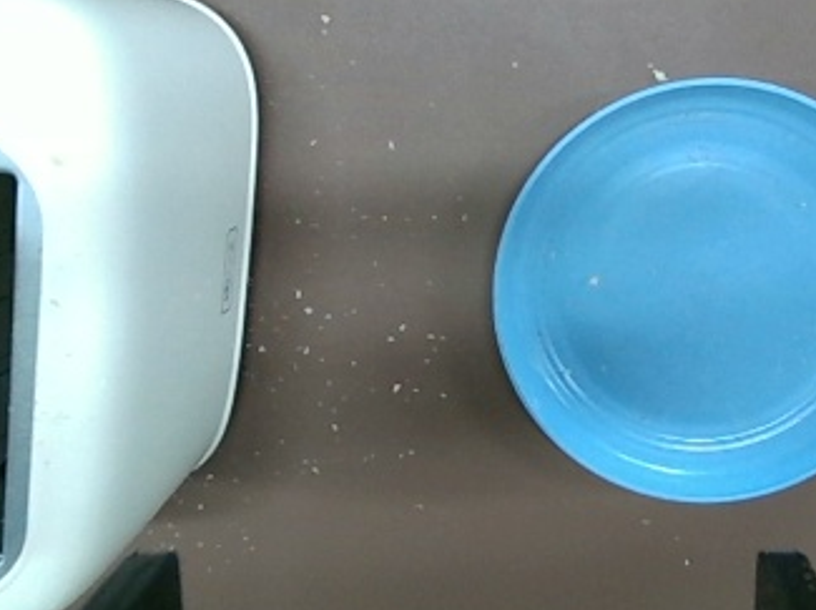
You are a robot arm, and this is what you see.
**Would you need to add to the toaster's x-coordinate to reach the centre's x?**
Yes.

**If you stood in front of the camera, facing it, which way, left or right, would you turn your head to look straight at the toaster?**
Right.

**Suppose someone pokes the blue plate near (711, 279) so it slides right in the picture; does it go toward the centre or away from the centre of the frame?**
Away from the centre.

